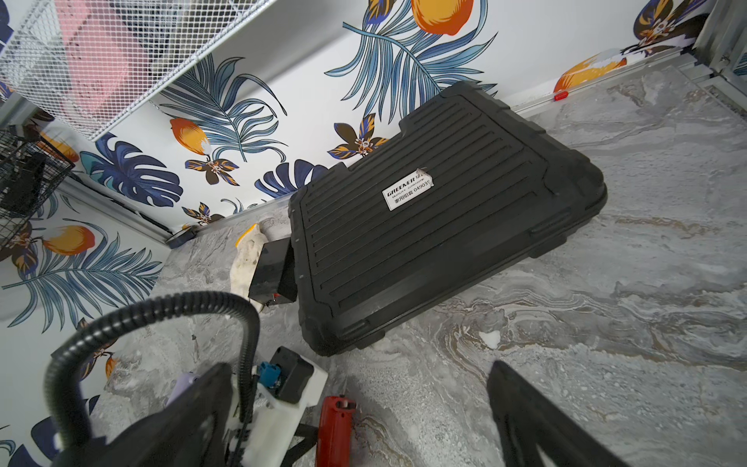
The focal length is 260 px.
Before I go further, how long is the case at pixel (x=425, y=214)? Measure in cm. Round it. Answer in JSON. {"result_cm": 36}
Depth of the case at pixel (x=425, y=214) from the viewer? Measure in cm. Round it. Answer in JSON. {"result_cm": 32}
